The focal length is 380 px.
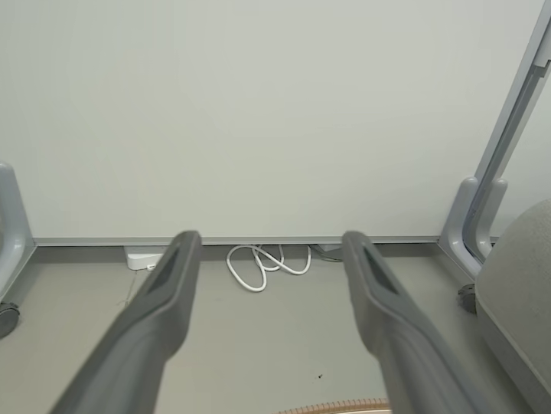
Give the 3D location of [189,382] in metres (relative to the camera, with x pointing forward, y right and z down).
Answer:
(0.601, -0.140, 0.284)

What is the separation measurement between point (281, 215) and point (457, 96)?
426 mm

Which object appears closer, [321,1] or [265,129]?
[321,1]

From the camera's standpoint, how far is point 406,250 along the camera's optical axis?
97.8 centimetres

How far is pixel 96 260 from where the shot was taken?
0.83m

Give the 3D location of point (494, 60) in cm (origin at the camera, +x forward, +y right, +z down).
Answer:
(69.9, 41.6, -27.9)

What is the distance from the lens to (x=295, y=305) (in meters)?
0.77

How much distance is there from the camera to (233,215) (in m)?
0.79

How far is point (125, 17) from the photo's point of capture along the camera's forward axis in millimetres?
576

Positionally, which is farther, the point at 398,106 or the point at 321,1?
the point at 398,106

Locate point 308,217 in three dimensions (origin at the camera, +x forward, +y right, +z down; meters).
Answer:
(0.824, 0.073, 0.023)

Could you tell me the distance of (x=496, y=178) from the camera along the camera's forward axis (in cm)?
84.1

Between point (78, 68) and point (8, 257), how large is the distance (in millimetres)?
373

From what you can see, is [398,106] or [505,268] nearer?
[505,268]

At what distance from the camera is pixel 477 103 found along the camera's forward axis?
2.435ft

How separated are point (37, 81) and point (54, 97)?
0.03 metres

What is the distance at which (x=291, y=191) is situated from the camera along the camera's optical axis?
2.568ft

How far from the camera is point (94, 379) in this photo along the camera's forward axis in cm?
6.4

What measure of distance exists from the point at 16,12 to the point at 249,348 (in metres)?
0.65

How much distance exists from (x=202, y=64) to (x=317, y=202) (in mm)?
358

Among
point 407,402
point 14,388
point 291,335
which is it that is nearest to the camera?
point 407,402

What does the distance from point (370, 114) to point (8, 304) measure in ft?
2.41

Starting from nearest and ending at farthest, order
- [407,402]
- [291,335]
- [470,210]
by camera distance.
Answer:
[407,402], [291,335], [470,210]
